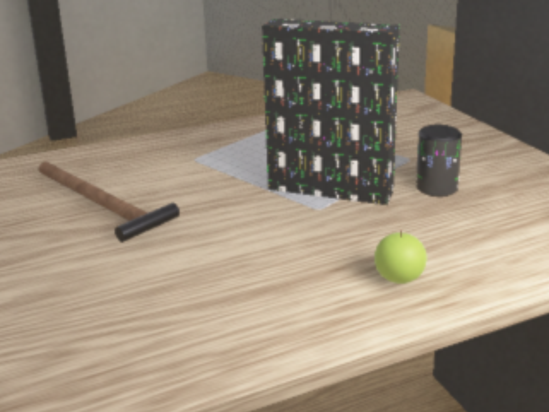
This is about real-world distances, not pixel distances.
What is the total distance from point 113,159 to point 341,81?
1.728ft

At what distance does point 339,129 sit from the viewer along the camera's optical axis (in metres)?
1.191

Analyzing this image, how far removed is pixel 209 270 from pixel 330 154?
30.4 centimetres

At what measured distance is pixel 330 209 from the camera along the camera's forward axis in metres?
1.223

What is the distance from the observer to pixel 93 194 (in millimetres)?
1255

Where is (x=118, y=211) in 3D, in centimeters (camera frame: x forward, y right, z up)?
(120.6, -25.8, -0.7)

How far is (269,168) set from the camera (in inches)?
50.04

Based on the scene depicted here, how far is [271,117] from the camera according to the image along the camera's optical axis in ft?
4.018

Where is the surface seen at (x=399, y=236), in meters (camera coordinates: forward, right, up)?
(1.001, 0.172, -0.042)

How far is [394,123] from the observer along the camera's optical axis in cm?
119.4

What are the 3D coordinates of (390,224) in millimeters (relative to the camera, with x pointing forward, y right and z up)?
(1169, 187, -29)

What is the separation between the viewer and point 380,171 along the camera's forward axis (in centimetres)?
120.0

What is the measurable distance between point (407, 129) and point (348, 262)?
0.560 m

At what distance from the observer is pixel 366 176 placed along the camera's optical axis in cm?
121.3

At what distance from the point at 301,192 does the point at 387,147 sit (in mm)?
180

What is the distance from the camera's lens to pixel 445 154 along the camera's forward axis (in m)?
1.210
